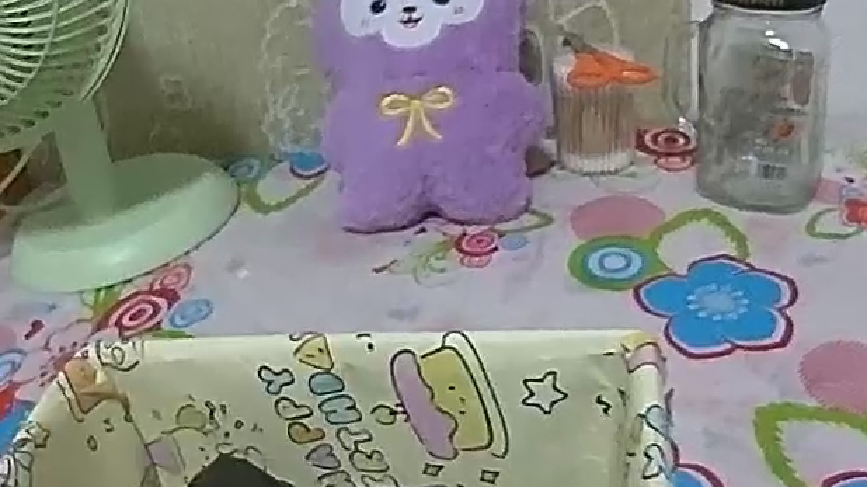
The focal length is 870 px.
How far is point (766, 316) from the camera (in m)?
0.425
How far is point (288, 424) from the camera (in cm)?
28.3
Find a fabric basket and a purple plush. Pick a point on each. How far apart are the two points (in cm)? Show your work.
Fabric basket: at (542, 427), depth ≈ 27.5 cm
Purple plush: at (432, 122), depth ≈ 50.2 cm
Gap in the image plane ≈ 16.1 cm
Depth gap = 50.2 − 27.5 = 22.7 cm
Total distance = √(gap in the image plane² + depth gap²) = √(16.1² + 22.7²) = 27.8 cm
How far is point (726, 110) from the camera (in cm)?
48.3
